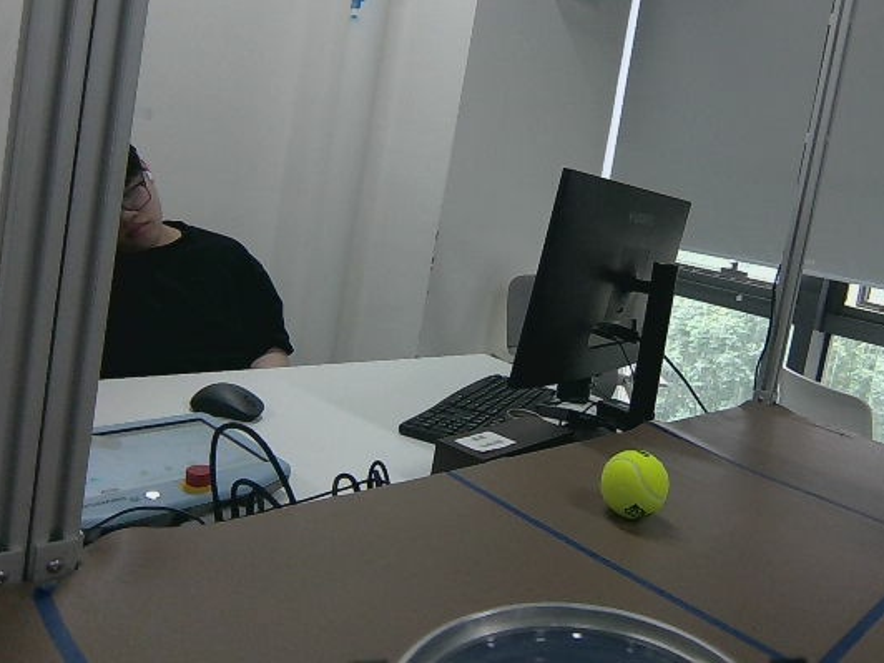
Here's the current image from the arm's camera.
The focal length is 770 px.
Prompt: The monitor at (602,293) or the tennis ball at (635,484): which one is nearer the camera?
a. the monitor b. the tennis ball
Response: b. the tennis ball

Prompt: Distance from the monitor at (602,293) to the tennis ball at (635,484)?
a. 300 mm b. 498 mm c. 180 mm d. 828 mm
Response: b. 498 mm

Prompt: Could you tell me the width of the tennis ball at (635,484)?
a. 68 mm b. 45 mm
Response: a. 68 mm

